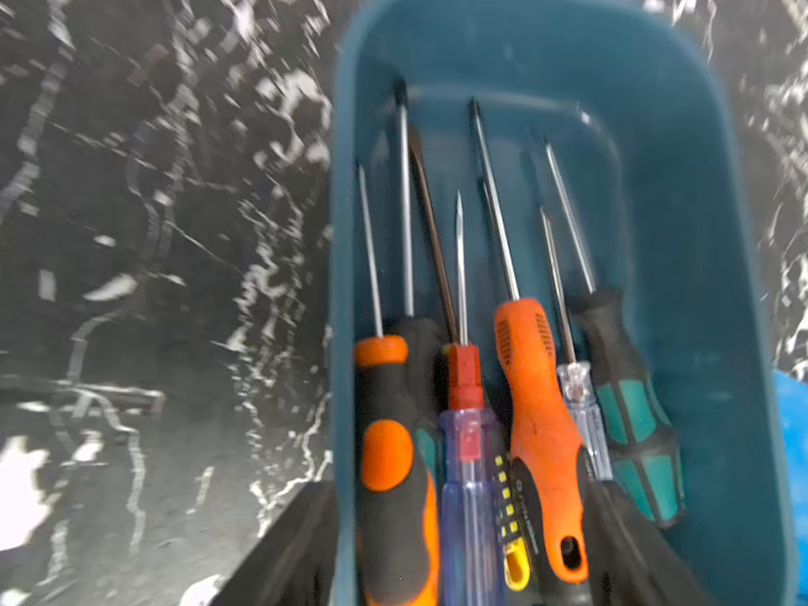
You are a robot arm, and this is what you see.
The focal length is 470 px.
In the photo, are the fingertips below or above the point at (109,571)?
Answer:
above
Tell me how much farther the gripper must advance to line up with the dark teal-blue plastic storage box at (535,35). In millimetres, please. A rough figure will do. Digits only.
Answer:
160
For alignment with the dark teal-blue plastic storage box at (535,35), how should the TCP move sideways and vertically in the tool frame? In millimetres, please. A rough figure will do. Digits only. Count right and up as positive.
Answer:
(30, 71)
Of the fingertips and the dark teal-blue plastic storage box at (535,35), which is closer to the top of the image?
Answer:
the dark teal-blue plastic storage box at (535,35)
